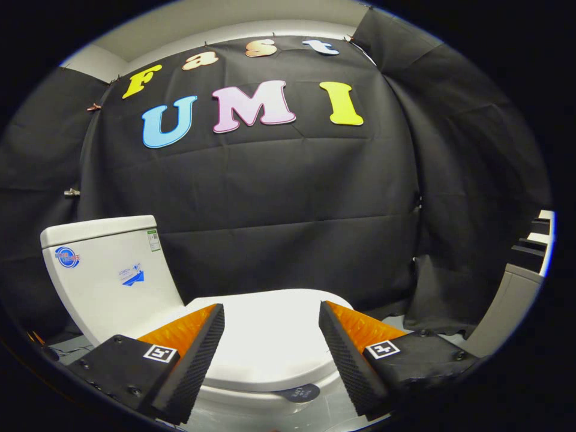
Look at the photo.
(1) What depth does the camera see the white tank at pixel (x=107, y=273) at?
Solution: 26.3 cm.
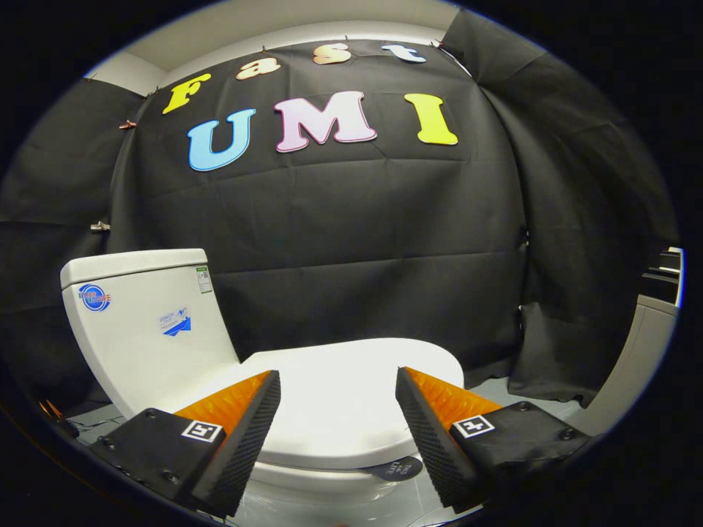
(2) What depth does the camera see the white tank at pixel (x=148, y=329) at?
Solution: 28.0 cm.
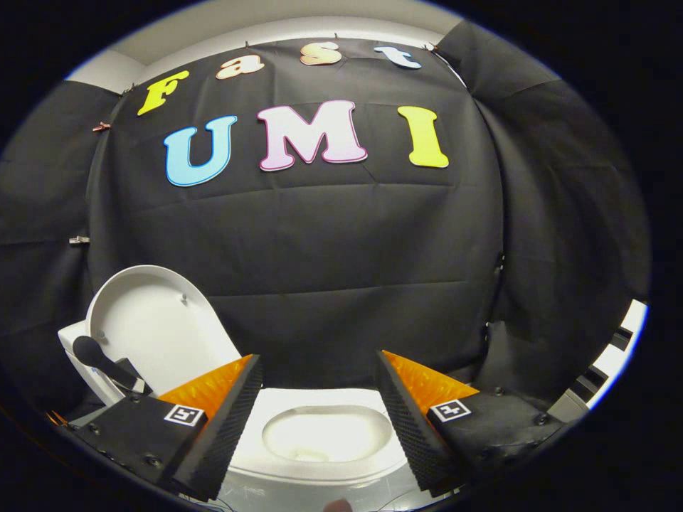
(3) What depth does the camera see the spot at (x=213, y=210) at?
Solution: 68.5 cm.
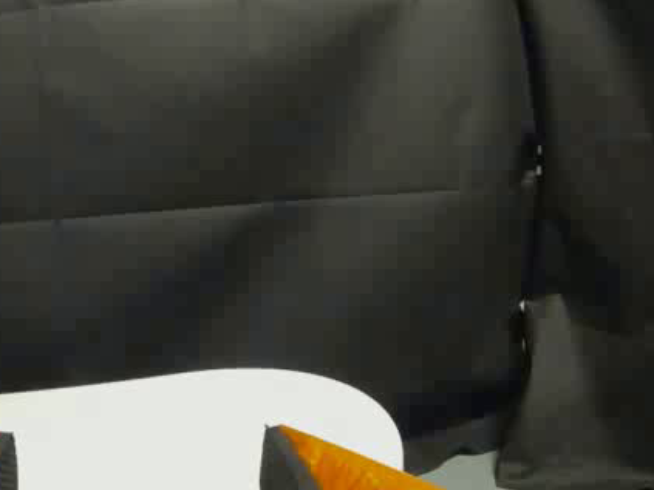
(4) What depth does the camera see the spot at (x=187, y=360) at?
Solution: 76.7 cm.
